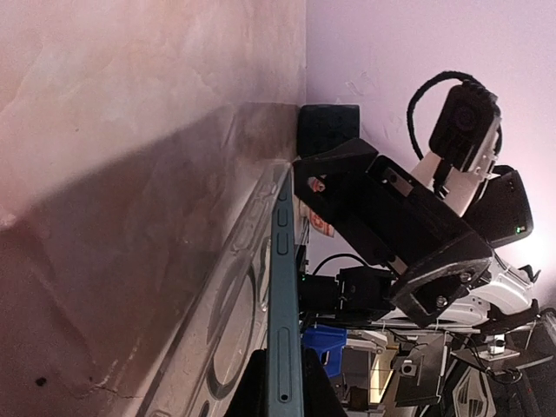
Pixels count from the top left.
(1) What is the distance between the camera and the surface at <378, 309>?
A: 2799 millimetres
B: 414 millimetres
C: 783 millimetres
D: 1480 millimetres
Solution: B
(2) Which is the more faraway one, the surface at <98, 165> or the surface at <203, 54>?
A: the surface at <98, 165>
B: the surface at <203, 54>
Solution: B
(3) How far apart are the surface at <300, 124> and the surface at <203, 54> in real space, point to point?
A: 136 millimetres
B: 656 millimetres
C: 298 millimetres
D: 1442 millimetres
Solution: C
